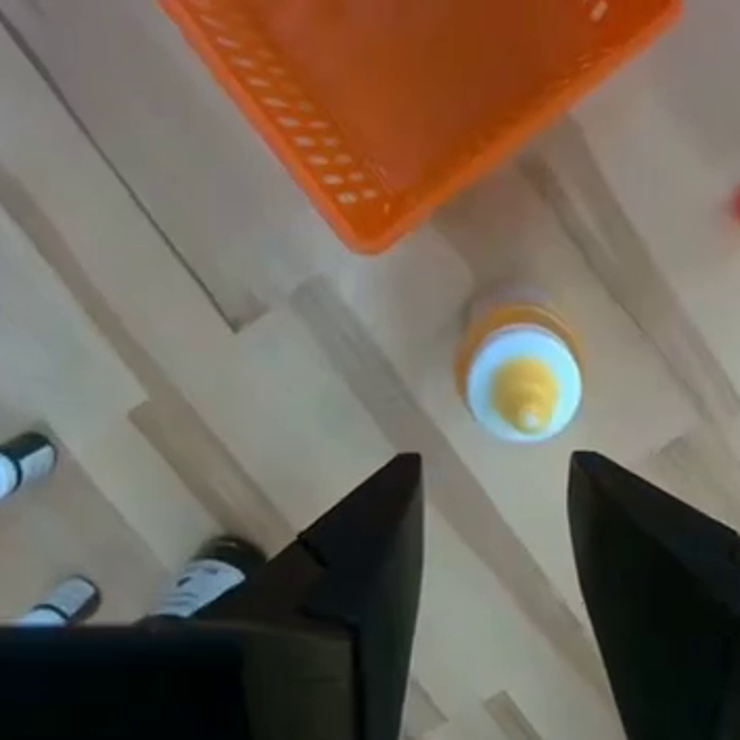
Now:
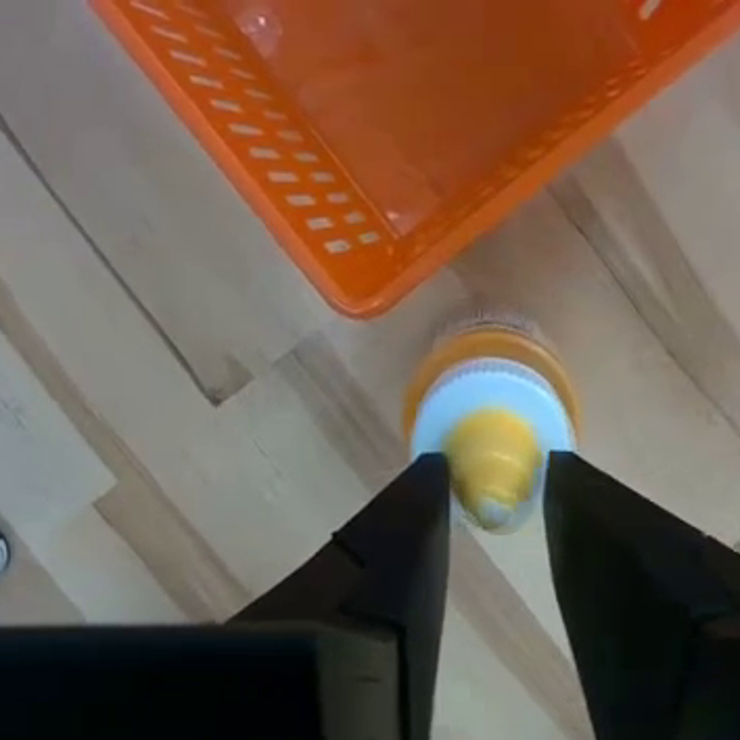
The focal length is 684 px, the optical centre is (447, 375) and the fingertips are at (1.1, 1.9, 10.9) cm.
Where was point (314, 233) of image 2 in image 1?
[329, 186]
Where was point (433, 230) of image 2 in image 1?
[422, 188]
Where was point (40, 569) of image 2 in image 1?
[82, 471]
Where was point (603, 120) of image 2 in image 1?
[560, 101]
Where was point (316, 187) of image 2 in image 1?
[329, 150]
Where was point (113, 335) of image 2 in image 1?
[149, 271]
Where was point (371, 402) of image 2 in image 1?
[368, 332]
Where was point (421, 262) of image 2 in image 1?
[412, 213]
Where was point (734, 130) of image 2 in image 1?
[666, 112]
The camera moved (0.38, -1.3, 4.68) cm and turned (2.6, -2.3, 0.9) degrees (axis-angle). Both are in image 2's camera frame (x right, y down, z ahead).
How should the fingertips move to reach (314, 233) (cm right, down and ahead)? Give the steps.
Same point in image 1: (329, 186)
Lens distortion: small
Without the rotation = (329, 186) rotated by (-2.6, 2.3, -0.9) degrees = (356, 222)
Disparity in x = 356 - 314 = 42 px
Pixels from centre = 356 - 447 = -91 px
Depth = (focal length * move right - pixels from centre * move ahead) / disparity = (684 * 0.38 - (-91) * 4.68) / 42 = (259.92 - (-425.88)) / 42 = 685.8 / 42 = 16.3 cm
Right of the camera = (x - centre x) * depth / focal length = (314 - 447) * 16.3 / 684 = -3.2 cm
Down from the camera = (y - centre y) * depth / focal length = (233 - 375) * 16.3 / 684 = -3.4 cm
Offset = (right, down, depth) - fingertips = (-3.2, -3.4, 16.3) - (1.1, 1.9, 10.9) = (-4.3, -5.3, 5.4) cm
Is that point where the fingertips would close? no
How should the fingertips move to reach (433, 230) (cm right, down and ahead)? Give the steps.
Same point in image 1: (422, 188)
Lens distortion: small
Without the rotation = (422, 188) rotated by (-2.6, 2.3, -0.9) degrees = (447, 221)
Disparity in x = 447 - 433 = 14 px
Pixels from centre = 447 - 447 = 0 px
Depth = (focal length * move right - pixels from centre * move ahead) / disparity = (684 * 0.38 - 0 * 4.68) / 14 = (259.92 - 0) / 14 = 259.92 / 14 = 18.6 cm
Right of the camera = (x - centre x) * depth / focal length = (433 - 447) * 18.6 / 684 = -0.4 cm
Down from the camera = (y - centre y) * depth / focal length = (230 - 375) * 18.6 / 684 = -3.9 cm
Offset = (right, down, depth) - fingertips = (-0.4, -3.9, 18.6) - (1.1, 1.9, 10.9) = (-1.5, -5.8, 7.7) cm
Is that point where the fingertips would close? no
